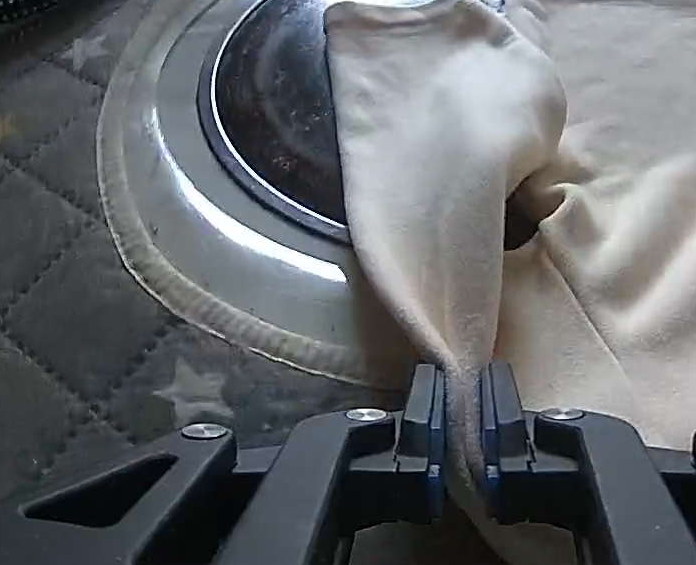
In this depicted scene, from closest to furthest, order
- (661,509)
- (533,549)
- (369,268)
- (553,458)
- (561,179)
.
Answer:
(661,509) < (553,458) < (533,549) < (369,268) < (561,179)

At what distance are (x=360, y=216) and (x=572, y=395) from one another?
0.084m

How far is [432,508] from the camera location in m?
0.101

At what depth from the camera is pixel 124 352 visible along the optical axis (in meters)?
0.221

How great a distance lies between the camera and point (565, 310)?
0.650 ft

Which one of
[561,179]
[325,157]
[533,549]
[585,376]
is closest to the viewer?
[533,549]

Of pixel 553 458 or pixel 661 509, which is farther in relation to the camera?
pixel 553 458

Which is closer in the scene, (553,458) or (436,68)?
(553,458)

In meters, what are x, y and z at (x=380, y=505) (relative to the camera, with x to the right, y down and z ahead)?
(0.004, 0.031, 0.101)

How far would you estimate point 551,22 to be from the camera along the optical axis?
1.038ft

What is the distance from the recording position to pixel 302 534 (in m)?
0.076

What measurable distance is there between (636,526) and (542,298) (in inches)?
5.19

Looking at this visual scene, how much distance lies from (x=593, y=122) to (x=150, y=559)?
24.5 centimetres

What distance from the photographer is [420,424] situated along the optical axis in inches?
4.35

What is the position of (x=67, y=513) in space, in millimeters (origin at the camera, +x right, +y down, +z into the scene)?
(-34, 28, 83)

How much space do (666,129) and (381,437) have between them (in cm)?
21.1

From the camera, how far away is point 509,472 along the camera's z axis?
0.315 ft

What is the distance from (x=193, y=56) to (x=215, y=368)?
170 millimetres

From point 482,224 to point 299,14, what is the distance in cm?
18.9

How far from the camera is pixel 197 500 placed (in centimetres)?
8.6

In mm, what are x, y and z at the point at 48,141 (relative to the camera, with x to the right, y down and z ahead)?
(-127, -55, 292)

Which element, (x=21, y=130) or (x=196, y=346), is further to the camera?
(x=21, y=130)

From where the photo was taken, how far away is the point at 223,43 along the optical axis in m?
0.330
